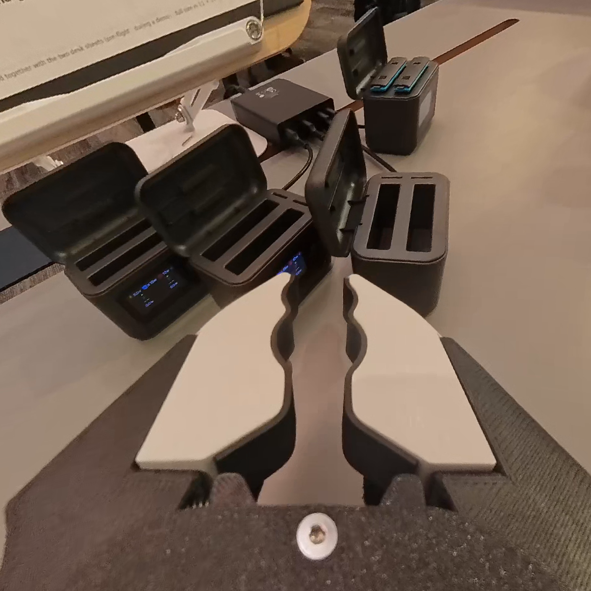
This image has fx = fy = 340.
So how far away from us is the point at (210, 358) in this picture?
It's roughly 8.7 centimeters from the lens.
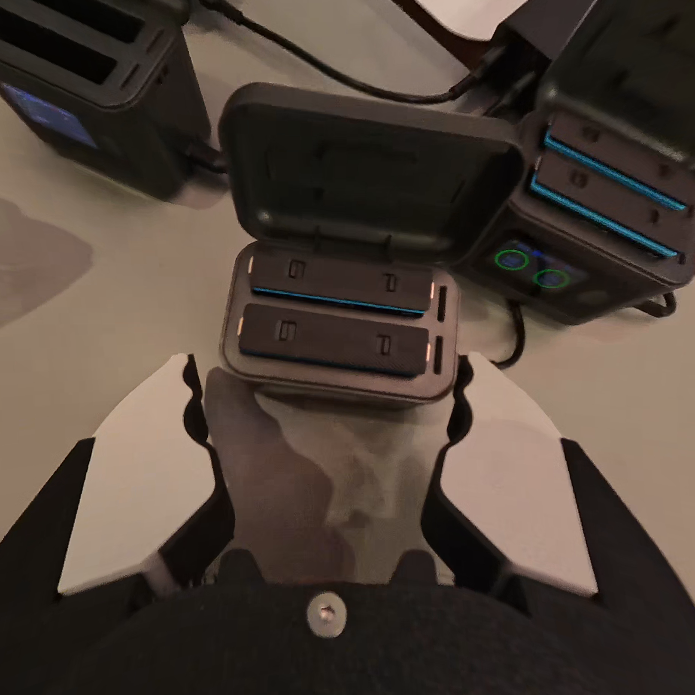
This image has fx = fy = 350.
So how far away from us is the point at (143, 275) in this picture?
It's roughly 15.9 centimeters from the lens.
